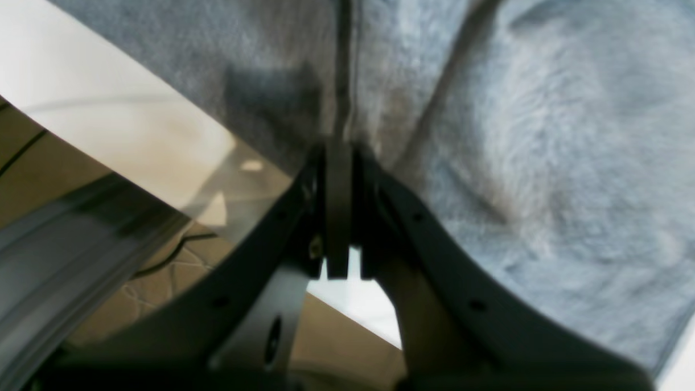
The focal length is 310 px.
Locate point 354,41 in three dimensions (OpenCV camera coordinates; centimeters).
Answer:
(0.3, -6.0, 12.0)

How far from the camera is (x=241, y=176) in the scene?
6.15 inches

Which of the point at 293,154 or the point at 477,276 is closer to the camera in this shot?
the point at 477,276

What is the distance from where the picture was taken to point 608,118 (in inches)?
5.00

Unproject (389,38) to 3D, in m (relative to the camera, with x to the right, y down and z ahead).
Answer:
(0.016, -0.059, 0.117)

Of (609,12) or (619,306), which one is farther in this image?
(619,306)

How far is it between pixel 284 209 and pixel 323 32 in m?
0.080

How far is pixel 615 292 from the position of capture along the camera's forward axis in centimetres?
17.3

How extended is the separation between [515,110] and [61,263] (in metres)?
0.252

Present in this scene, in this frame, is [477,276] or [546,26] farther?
[546,26]

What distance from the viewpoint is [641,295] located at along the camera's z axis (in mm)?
172

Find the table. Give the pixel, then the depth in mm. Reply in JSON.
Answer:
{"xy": [97, 119], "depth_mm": 148}

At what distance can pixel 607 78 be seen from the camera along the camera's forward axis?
123mm

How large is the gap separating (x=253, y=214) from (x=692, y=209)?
216mm

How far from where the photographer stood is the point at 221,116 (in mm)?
144

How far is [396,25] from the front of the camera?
0.381ft

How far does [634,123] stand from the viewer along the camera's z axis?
13.4 cm

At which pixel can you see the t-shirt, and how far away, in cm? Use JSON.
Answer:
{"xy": [552, 129], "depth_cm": 12.6}
